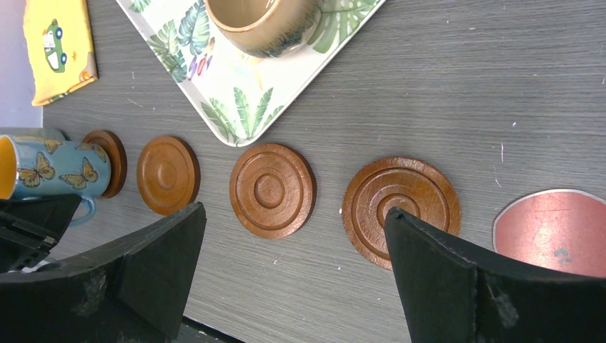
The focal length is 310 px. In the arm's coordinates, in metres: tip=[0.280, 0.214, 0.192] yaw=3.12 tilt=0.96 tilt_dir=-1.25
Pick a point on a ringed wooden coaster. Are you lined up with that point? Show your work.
Ringed wooden coaster: at (398, 181)
Going straight down, the gripper lands at: (372, 194)
Error right in the image: about 0.025 m
Error up in the image: about 0.013 m
Image right, in the arm's axes = (cos(yaw), sin(yaw)) = (cos(3.12), sin(3.12)) = (-1.000, 0.022)
Image up, in the arm's axes = (-sin(yaw), cos(yaw)) = (-0.022, -1.000)
Move = error right * image right + error up * image up = 0.025 * (-1.000, 0.022) + 0.013 * (-0.022, -1.000) = (-0.025, -0.012) m
New position = tip + move = (0.280, 0.214) + (-0.025, -0.012) = (0.255, 0.202) m
Distance to move = sqrt((-0.025)^2 + (-0.012)^2) = 0.028 m
Lined up (within 0.02 m)? 0.028 >= 0.02, so no
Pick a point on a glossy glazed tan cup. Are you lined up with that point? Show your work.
Glossy glazed tan cup: at (268, 26)
Going straight down, the gripper lands at: (372, 194)
Error right in the image: about -0.066 m
Error up in the image: about 0.142 m
Image right, in the arm's axes = (cos(yaw), sin(yaw)) = (cos(3.12), sin(3.12)) = (-1.000, 0.022)
Image up, in the arm's axes = (-sin(yaw), cos(yaw)) = (-0.022, -1.000)
Move = error right * image right + error up * image up = -0.066 * (-1.000, 0.022) + 0.142 * (-0.022, -1.000) = (0.063, -0.143) m
New position = tip + move = (0.280, 0.214) + (0.063, -0.143) = (0.343, 0.071) m
Distance to move = sqrt(0.063^2 + (-0.143)^2) = 0.156 m
Lined up (within 0.02 m)? 0.156 >= 0.02, so no
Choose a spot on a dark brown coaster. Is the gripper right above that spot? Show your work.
Dark brown coaster: at (167, 166)
Going straight down, the gripper lands at: (372, 194)
Error right in the image: about -0.280 m
Error up in the image: about 0.033 m
Image right, in the arm's axes = (cos(yaw), sin(yaw)) = (cos(3.12), sin(3.12)) = (-1.000, 0.022)
Image up, in the arm's axes = (-sin(yaw), cos(yaw)) = (-0.022, -1.000)
Move = error right * image right + error up * image up = -0.280 * (-1.000, 0.022) + 0.033 * (-0.022, -1.000) = (0.279, -0.039) m
New position = tip + move = (0.280, 0.214) + (0.279, -0.039) = (0.559, 0.175) m
Distance to move = sqrt(0.279^2 + (-0.039)^2) = 0.282 m
Lined up (within 0.02 m)? 0.282 >= 0.02, so no
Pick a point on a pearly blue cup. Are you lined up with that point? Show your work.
Pearly blue cup: at (49, 167)
Going straight down, the gripper lands at: (372, 194)
Error right in the image: about -0.389 m
Error up in the image: about 0.031 m
Image right, in the arm's axes = (cos(yaw), sin(yaw)) = (cos(3.12), sin(3.12)) = (-1.000, 0.022)
Image up, in the arm's axes = (-sin(yaw), cos(yaw)) = (-0.022, -1.000)
Move = error right * image right + error up * image up = -0.389 * (-1.000, 0.022) + 0.031 * (-0.022, -1.000) = (0.388, -0.040) m
New position = tip + move = (0.280, 0.214) + (0.388, -0.040) = (0.668, 0.174) m
Distance to move = sqrt(0.388^2 + (-0.040)^2) = 0.390 m
Lined up (within 0.02 m)? 0.390 >= 0.02, so no
